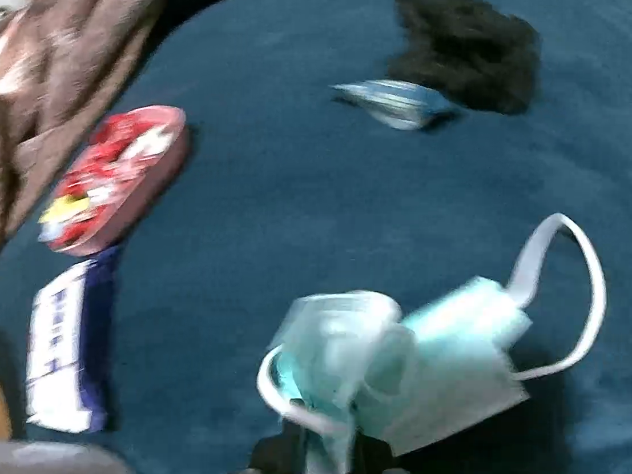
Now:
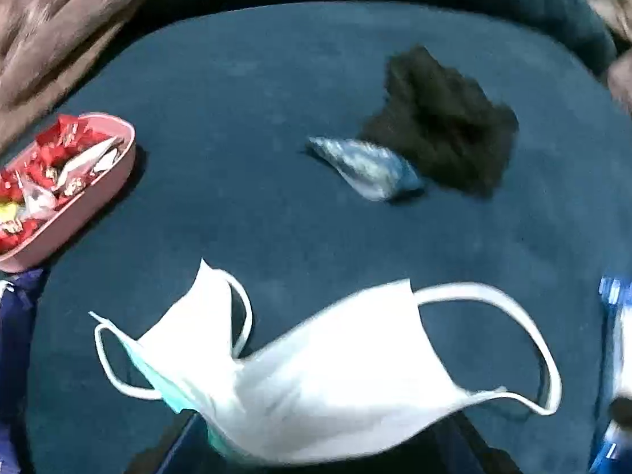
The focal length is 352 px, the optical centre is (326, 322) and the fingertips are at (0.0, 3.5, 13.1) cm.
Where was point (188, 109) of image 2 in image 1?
[227, 84]
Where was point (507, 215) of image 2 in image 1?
[543, 126]
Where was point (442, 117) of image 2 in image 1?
[460, 43]
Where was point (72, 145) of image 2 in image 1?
[125, 138]
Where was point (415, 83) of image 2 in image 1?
[427, 16]
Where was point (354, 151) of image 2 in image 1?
[379, 89]
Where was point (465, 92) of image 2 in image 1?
[475, 14]
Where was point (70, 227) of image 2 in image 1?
[139, 203]
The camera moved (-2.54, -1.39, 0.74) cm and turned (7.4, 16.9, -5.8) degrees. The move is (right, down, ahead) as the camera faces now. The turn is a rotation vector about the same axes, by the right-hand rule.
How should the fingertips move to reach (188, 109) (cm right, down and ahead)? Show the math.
Match in image 1: (227, 84)
Lens distortion: too large to triangulate
Depth ≈ 22.9 cm
Right of the camera ≈ -11.2 cm
Down from the camera ≈ -17.1 cm
Offset = (right, down, depth) - fingertips = (-11.2, -17.1, 22.9) - (0.0, 3.5, 13.1) = (-11.2, -20.6, 9.8) cm
Between the fingers? no
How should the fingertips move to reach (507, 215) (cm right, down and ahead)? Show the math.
Match in image 1: (543, 126)
Lens distortion: too large to triangulate
Depth ≈ 18.9 cm
Right of the camera ≈ 11.1 cm
Down from the camera ≈ -6.6 cm
Offset = (right, down, depth) - fingertips = (11.1, -6.6, 18.9) - (0.0, 3.5, 13.1) = (11.1, -10.1, 5.8) cm
Between the fingers? no
